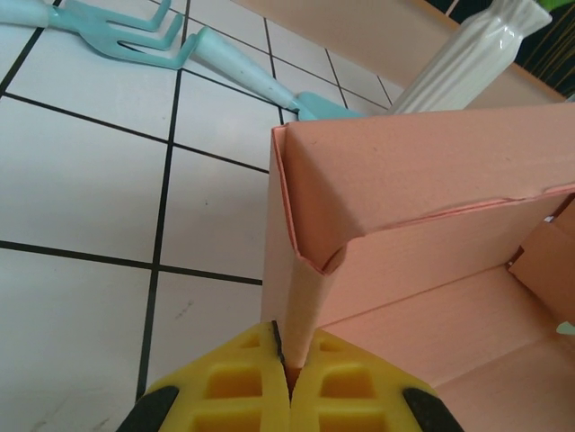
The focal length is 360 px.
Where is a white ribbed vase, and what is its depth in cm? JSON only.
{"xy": [482, 49], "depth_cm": 31.2}
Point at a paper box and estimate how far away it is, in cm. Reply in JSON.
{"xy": [402, 216], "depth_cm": 5.8}
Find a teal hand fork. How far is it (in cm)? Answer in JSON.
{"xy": [91, 22], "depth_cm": 27.4}
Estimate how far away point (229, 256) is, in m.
0.219
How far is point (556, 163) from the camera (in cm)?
7.4
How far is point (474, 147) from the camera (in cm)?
7.6
